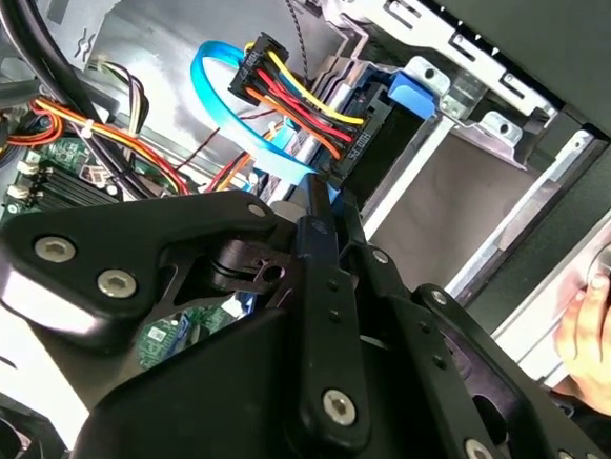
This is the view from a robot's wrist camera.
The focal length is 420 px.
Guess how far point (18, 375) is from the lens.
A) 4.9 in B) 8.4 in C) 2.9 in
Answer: C) 2.9 in
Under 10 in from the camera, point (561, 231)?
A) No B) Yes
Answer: B) Yes
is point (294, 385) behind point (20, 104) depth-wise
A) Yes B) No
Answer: B) No
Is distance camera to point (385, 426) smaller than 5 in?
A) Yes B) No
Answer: A) Yes
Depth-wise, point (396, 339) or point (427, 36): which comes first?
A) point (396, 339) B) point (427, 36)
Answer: A) point (396, 339)
